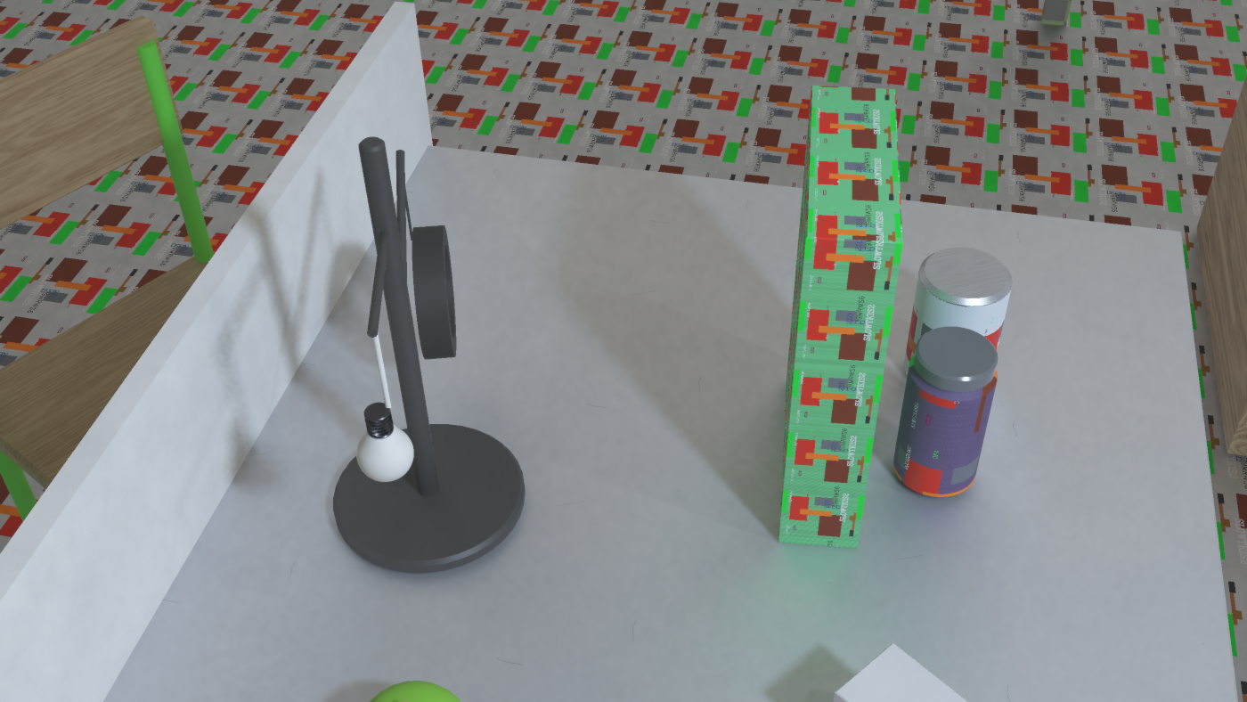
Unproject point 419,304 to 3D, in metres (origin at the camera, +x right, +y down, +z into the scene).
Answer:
(-0.156, -0.036, 1.055)

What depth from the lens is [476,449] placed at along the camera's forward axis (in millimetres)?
1108

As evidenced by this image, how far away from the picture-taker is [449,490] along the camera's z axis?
42.36 inches

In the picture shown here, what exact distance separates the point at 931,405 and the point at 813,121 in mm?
229

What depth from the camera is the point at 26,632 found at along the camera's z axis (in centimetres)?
85.2

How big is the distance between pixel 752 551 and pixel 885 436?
16.8cm

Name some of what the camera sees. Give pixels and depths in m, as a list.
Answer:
- jar (945, 411): 1.012 m
- box (840, 312): 0.890 m

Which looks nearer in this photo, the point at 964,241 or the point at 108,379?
the point at 964,241

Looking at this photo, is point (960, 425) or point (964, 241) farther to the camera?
point (964, 241)

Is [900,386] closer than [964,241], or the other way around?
[900,386]

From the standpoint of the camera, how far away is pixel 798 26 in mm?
3486

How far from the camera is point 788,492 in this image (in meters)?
1.010

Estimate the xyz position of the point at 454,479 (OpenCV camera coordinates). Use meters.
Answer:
(-0.133, 0.101, 1.084)

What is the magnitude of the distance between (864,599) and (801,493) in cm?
9.0

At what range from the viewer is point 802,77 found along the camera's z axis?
10.840 ft

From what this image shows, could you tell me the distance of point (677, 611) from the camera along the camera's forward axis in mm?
1003

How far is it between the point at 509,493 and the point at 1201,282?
6.746ft

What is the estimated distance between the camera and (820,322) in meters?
0.898
